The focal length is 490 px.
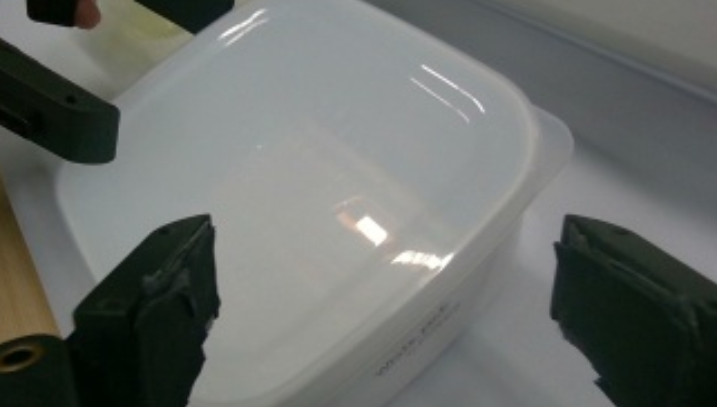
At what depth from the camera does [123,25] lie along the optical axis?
312mm

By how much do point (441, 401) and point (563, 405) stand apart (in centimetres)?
3.5

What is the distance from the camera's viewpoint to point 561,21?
0.670 feet

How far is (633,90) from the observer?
19.2 cm

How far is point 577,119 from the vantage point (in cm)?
19.1

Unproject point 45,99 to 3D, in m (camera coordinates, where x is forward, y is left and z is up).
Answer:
(0.141, 0.093, 0.031)

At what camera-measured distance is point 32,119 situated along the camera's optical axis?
0.473 feet

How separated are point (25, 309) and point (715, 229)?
0.954ft

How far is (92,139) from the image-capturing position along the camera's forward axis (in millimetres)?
147

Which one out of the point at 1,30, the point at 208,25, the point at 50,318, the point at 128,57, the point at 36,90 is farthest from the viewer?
the point at 1,30

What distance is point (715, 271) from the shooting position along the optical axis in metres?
0.15

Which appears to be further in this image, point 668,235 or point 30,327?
point 30,327

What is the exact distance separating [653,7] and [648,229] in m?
0.09

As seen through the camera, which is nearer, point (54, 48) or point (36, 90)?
point (36, 90)

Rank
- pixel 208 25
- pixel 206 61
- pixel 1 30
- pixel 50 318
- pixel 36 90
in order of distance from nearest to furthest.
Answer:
pixel 36 90 → pixel 206 61 → pixel 208 25 → pixel 50 318 → pixel 1 30

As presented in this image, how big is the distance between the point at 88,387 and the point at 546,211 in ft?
0.51

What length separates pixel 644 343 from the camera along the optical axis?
0.08m

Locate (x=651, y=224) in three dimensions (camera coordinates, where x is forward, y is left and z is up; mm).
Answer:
(163, -97, -7)

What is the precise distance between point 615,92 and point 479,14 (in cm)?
7.6

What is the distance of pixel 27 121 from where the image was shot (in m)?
0.14

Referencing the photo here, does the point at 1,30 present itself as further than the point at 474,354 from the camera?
Yes

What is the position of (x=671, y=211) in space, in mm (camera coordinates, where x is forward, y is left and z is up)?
(163, -104, -3)

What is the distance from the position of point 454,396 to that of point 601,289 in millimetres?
79
